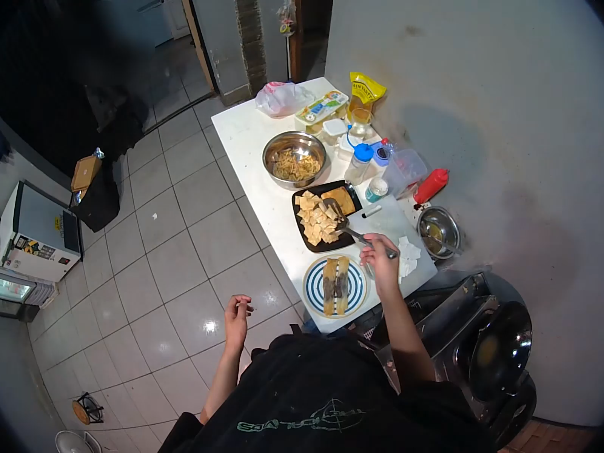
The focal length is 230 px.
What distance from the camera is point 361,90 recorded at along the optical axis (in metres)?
0.730

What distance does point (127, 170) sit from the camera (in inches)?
63.60

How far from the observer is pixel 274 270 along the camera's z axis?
4.757 feet

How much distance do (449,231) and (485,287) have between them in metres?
0.263

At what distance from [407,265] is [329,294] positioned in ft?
0.823

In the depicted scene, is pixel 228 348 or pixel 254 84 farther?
pixel 254 84

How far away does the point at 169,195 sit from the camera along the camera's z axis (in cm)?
156.9

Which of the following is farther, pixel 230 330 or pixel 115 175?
pixel 115 175

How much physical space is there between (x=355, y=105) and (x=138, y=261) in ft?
5.589

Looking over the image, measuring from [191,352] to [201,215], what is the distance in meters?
0.934

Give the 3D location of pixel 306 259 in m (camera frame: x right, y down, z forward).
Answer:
(0.015, 0.103, 0.730)

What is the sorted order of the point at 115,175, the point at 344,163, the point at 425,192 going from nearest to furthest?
1. the point at 425,192
2. the point at 344,163
3. the point at 115,175

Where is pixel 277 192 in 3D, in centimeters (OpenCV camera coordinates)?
(-8.5, -11.5, 78.9)

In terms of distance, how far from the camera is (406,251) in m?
0.647

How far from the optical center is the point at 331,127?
817 millimetres

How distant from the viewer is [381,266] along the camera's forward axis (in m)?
0.427

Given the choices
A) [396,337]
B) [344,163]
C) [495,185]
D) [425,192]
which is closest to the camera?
[396,337]

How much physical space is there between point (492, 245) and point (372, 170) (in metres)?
0.529

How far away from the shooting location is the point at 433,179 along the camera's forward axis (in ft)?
2.172

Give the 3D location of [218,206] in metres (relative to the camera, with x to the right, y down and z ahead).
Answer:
(-0.586, -0.142, 1.558)

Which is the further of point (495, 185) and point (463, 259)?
point (463, 259)

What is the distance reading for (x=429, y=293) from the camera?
1.009 metres

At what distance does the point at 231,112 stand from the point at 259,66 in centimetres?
99.2
